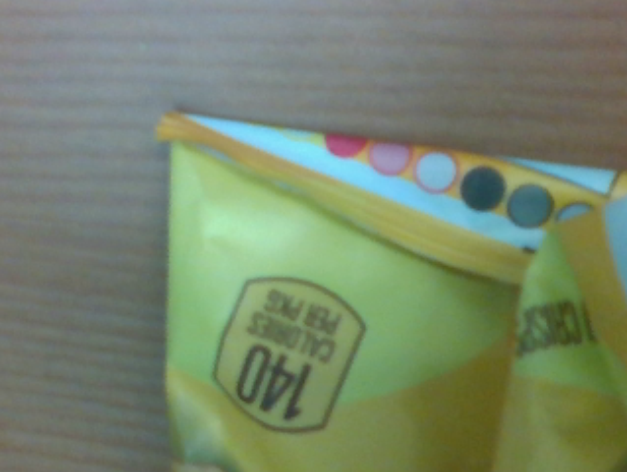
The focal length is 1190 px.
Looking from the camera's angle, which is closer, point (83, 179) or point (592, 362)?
point (592, 362)

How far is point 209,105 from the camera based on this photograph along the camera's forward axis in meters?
0.163

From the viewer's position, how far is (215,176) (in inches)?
6.26

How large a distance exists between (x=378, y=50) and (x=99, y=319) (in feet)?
0.186

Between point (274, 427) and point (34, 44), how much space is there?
0.202 feet

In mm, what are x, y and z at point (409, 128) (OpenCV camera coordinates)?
(13, -14, 160)

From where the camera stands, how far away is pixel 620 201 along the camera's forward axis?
123 mm

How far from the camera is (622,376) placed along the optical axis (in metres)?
0.117

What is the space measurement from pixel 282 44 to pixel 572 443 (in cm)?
6.7

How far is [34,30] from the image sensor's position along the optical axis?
16.4cm

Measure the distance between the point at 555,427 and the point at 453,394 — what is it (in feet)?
0.087

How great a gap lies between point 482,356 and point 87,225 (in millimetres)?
60

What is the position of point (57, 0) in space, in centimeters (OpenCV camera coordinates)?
(-3.4, -3.1, 16.2)

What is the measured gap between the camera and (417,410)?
150 mm

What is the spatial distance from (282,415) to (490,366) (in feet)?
0.090

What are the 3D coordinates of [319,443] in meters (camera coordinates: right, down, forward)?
(0.001, 0.027, 0.152)

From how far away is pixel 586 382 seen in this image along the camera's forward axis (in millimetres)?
124

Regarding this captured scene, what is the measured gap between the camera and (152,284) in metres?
0.172

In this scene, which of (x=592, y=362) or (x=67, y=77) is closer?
(x=592, y=362)

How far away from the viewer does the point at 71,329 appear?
6.93 inches

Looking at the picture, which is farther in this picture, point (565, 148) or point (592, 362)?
point (565, 148)
